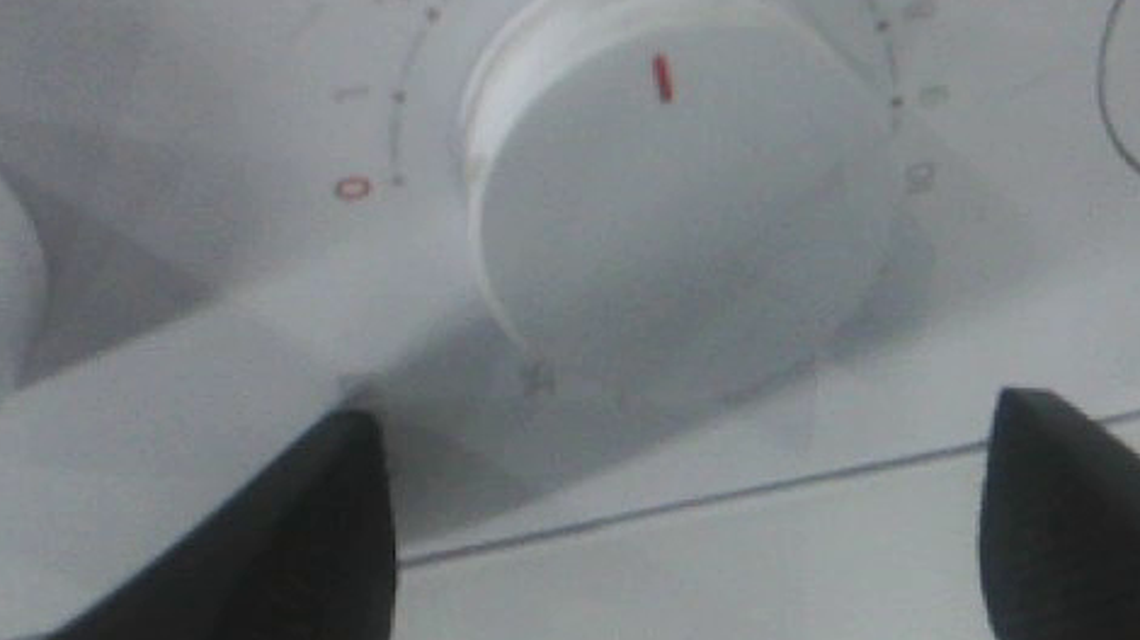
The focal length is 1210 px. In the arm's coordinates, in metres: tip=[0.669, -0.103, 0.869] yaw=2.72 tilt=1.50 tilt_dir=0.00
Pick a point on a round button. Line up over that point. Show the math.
Round button: at (677, 153)
Spot straight below the gripper: (662, 492)
Error right in the picture ≈ -0.006 m
Error up in the picture ≈ 0.041 m
Picture right, in the arm's axes = (cos(yaw), sin(yaw)) = (cos(2.72), sin(2.72)) = (-0.912, 0.409)
Picture up, in the arm's axes = (-sin(yaw), cos(yaw)) = (-0.409, -0.912)
Move = error right · picture right + error up · picture up = -0.006 · (-0.912, 0.409) + 0.041 · (-0.409, -0.912) = (-0.011, -0.040) m
Target = tip + move = (0.669, -0.103) + (-0.011, -0.040) = (0.658, -0.143) m
Length of the move = √((-0.011)² + (-0.040)²) = 0.041 m
Already lined up (within 0.02 m)? 0.041 ≥ 0.02, so no
